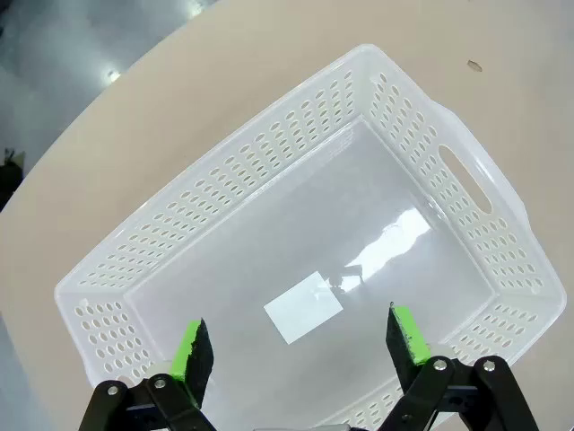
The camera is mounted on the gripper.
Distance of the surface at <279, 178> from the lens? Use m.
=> 0.255 m
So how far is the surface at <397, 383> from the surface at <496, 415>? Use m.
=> 0.173 m
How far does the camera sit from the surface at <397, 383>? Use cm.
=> 21.7 cm
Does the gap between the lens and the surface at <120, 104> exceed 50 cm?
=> No
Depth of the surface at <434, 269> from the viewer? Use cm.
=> 22.8 cm
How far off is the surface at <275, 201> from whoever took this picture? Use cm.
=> 25.4 cm
